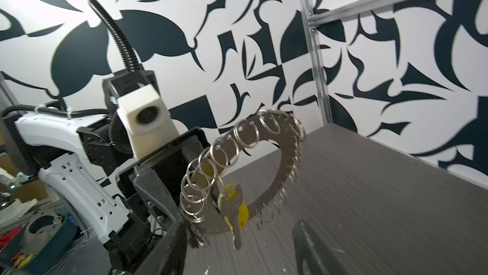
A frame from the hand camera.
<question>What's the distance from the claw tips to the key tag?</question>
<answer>3 in.</answer>
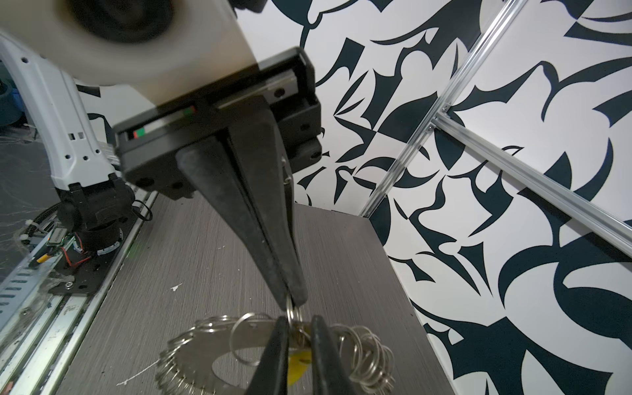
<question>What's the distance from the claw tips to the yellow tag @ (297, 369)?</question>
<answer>1 in.</answer>
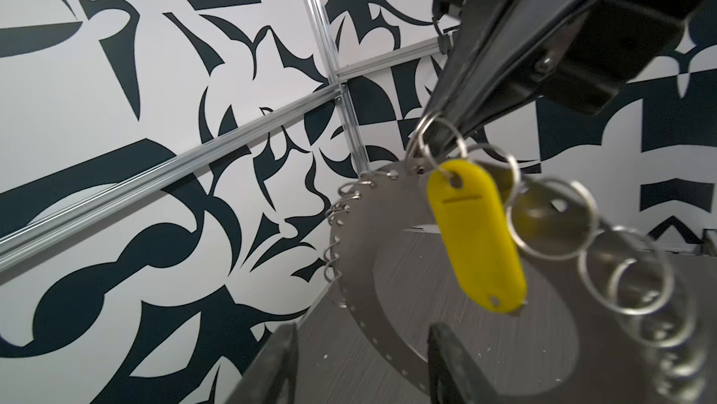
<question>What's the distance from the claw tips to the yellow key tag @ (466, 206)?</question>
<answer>2 in.</answer>
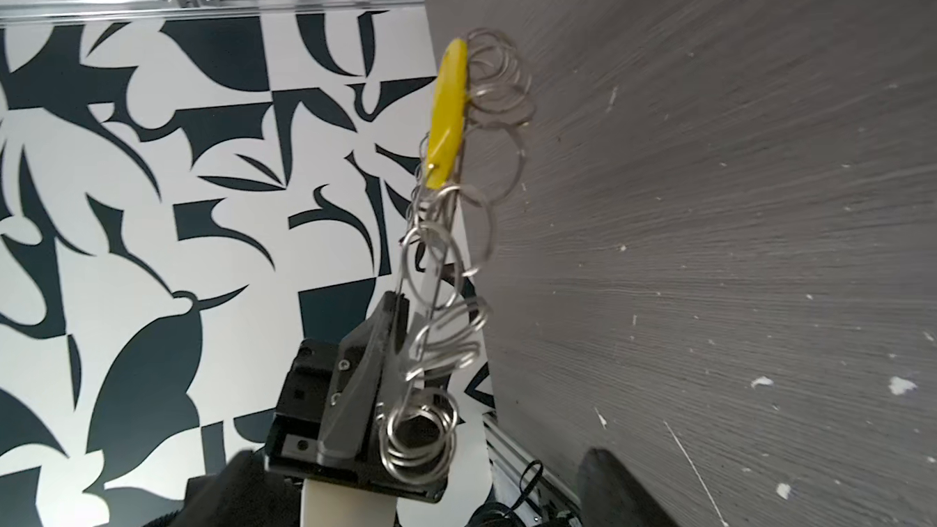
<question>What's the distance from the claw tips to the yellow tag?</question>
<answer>4 in.</answer>
